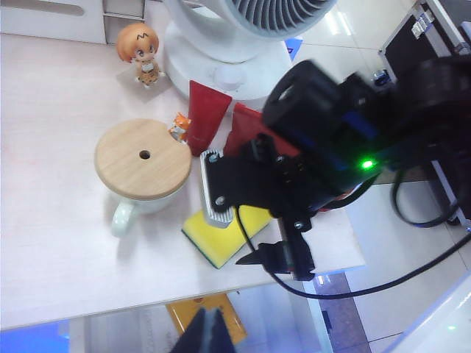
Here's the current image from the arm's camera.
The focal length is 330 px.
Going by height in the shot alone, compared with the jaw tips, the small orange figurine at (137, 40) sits higher.
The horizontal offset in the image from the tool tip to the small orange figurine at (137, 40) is 13.1 cm to the left.
